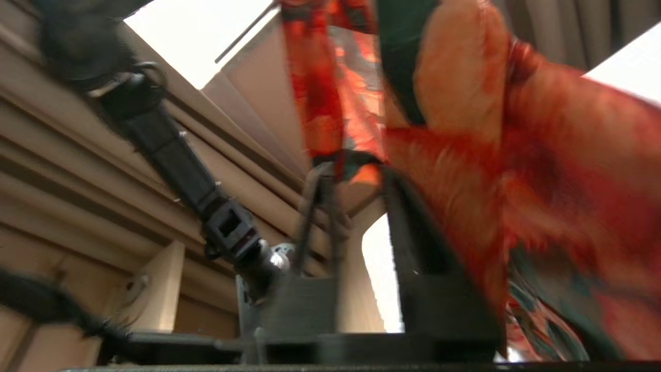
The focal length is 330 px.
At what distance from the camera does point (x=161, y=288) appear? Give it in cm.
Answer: Point (x=161, y=288) appears at a camera distance of 131.0 centimeters.
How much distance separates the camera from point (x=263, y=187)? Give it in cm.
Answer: Point (x=263, y=187) lies at roughly 150.9 centimeters from the camera.
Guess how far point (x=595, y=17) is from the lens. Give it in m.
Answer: Looking through the camera, point (x=595, y=17) is about 1.359 meters away.
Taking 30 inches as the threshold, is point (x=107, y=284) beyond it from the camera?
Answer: yep
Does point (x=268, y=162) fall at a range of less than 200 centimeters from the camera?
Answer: yep
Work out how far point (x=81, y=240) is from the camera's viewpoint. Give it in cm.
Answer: The z-distance from the camera to point (x=81, y=240) is 147.9 centimeters.
